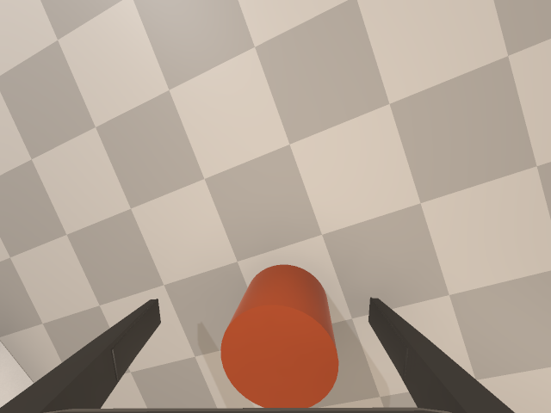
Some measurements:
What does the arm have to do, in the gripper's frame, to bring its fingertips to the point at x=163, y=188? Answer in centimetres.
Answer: 5.5 left, then 5.7 up, then 2.1 forward
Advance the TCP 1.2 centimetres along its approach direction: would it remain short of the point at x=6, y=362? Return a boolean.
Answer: true
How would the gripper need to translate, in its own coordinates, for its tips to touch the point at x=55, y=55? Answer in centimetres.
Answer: 11.0 left, then 12.7 up, then 3.1 forward
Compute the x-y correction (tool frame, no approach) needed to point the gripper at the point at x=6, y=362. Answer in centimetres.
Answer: 17.4 left, then 6.0 down
